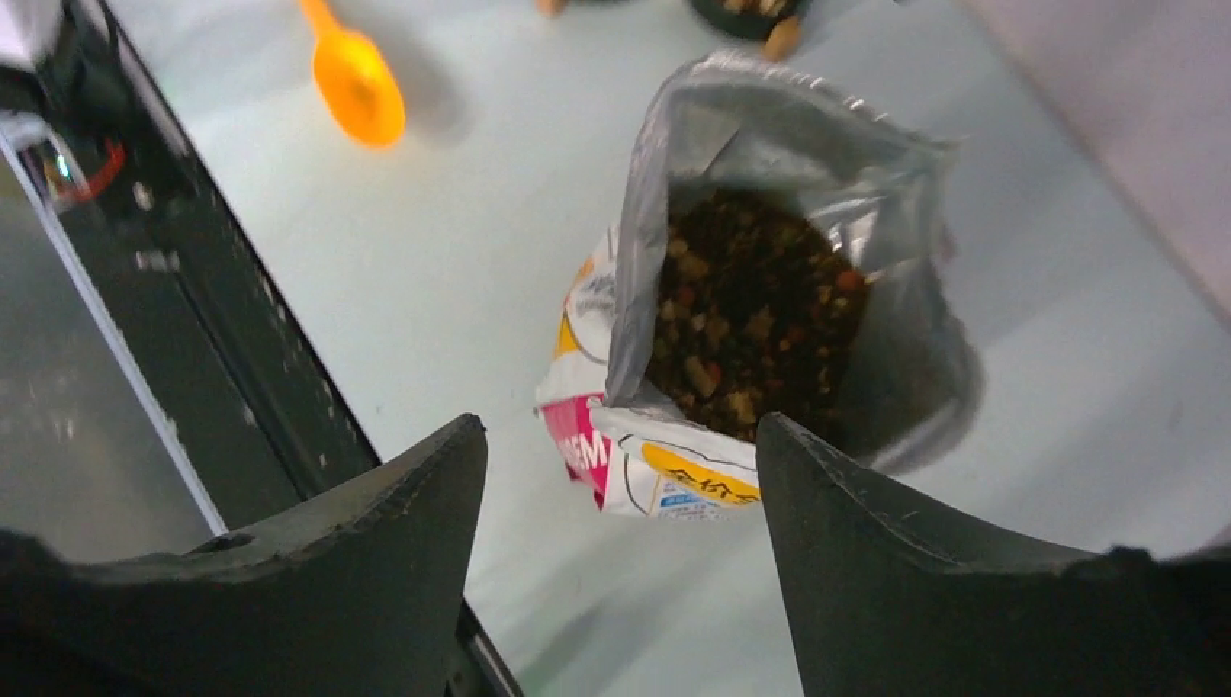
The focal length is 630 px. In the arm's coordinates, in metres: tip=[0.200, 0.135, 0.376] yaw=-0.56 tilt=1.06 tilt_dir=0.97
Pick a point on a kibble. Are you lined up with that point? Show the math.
Kibble: pixel (757, 312)
Spot straight below the gripper: (598, 446)
Gap right in the image ~ 0.118 m
Gap up in the image ~ 0.098 m
Image right, in the arm's axes = (cos(yaw), sin(yaw)) = (cos(-0.56), sin(-0.56)) = (0.847, -0.531)
Image up, in the arm's axes = (-sin(yaw), cos(yaw)) = (0.531, 0.847)
Move = gap right * image right + gap up * image up = 0.118 * (0.847, -0.531) + 0.098 * (0.531, 0.847) = (0.152, 0.020) m
Target = tip + move = (0.200, 0.135) + (0.152, 0.020) = (0.352, 0.155) m
Distance to move = sqrt(0.152**2 + 0.020**2) = 0.153 m
Lined up (within 0.02 m)? 0.153 >= 0.02, so no
